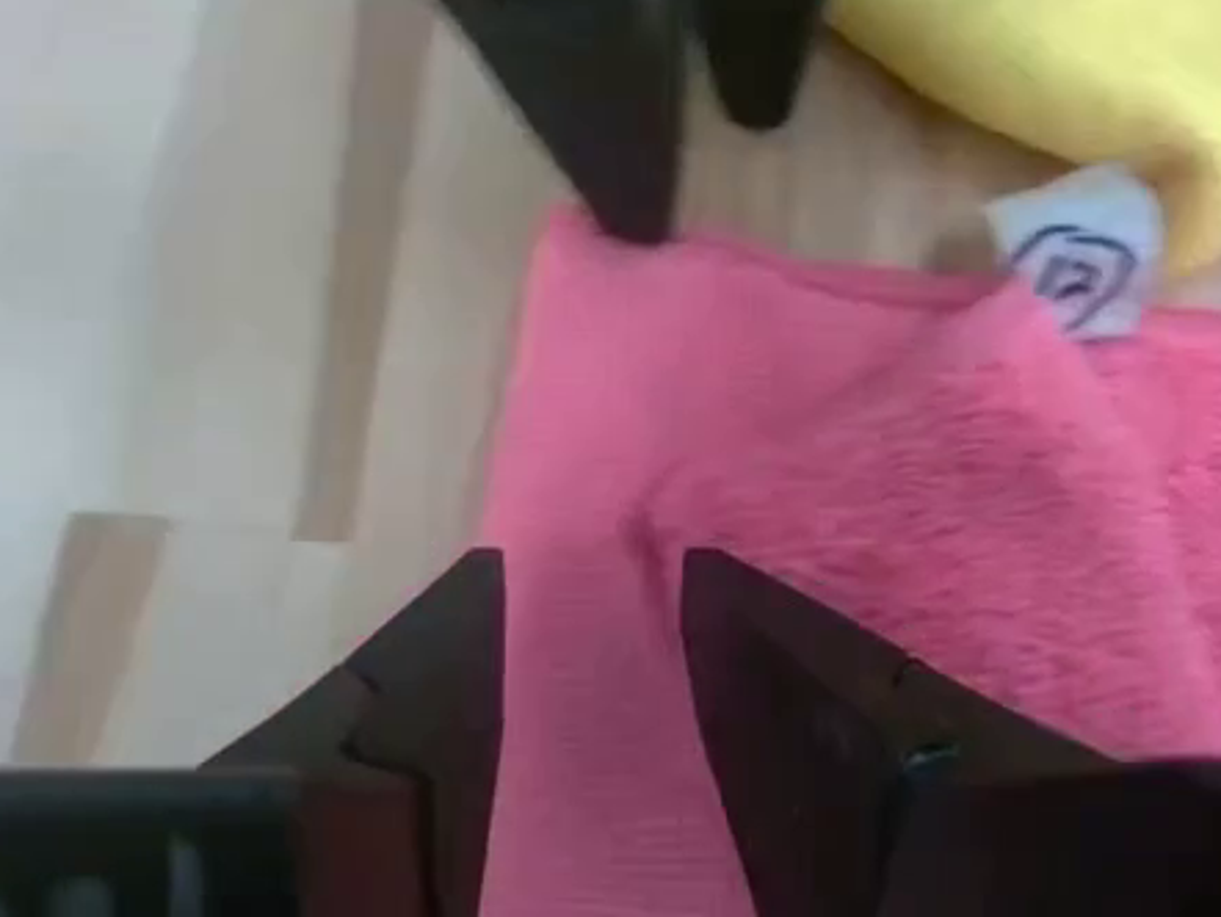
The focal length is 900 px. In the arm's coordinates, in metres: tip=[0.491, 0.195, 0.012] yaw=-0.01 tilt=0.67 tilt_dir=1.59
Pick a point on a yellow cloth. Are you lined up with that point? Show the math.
Yellow cloth: pixel (1164, 48)
Going straight down, the gripper lands at: (584, 595)
Offset right in the picture ≈ 0.088 m
Offset up in the picture ≈ 0.078 m
Picture right, in the arm's axes = (cos(yaw), sin(yaw)) = (cos(-0.01), sin(-0.01)) = (1.000, -0.010)
Picture up, in the arm's axes = (-sin(yaw), cos(yaw)) = (0.010, 1.000)
Move = offset right * picture right + offset up * picture up = 0.088 * (1.000, -0.010) + 0.078 * (0.010, 1.000) = (0.089, 0.077) m
New position = tip + move = (0.491, 0.195) + (0.089, 0.077) = (0.580, 0.272) m
Length of the move = sqrt(0.089^2 + 0.077^2) = 0.118 m
Lined up (within 0.02 m)? 0.118 >= 0.02, so no
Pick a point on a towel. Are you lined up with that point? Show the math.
Towel: pixel (1087, 512)
Going straight down, the gripper lands at: (584, 595)
Offset right in the picture ≈ 0.069 m
Offset up in the picture ≈ 0.010 m
Picture right, in the arm's axes = (cos(yaw), sin(yaw)) = (cos(-0.01), sin(-0.01)) = (1.000, -0.010)
Picture up, in the arm's axes = (-sin(yaw), cos(yaw)) = (0.010, 1.000)
Move = offset right * picture right + offset up * picture up = 0.069 * (1.000, -0.010) + 0.010 * (0.010, 1.000) = (0.069, 0.009) m
New position = tip + move = (0.491, 0.195) + (0.069, 0.009) = (0.560, 0.204) m
Length of the move = sqrt(0.069^2 + 0.009^2) = 0.070 m
Lined up (within 0.02 m)? 0.070 >= 0.02, so no
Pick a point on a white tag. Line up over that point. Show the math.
White tag: pixel (1078, 227)
Going straight down, the gripper lands at: (584, 595)
Offset right in the picture ≈ 0.071 m
Offset up in the picture ≈ 0.051 m
Picture right, in the arm's axes = (cos(yaw), sin(yaw)) = (cos(-0.01), sin(-0.01)) = (1.000, -0.010)
Picture up, in the arm's axes = (-sin(yaw), cos(yaw)) = (0.010, 1.000)
Move = offset right * picture right + offset up * picture up = 0.071 * (1.000, -0.010) + 0.051 * (0.010, 1.000) = (0.072, 0.050) m
New position = tip + move = (0.491, 0.195) + (0.072, 0.050) = (0.563, 0.245) m
Length of the move = sqrt(0.072^2 + 0.050^2) = 0.088 m
Lined up to begin with (within 0.02 m)? 0.088 >= 0.02, so no
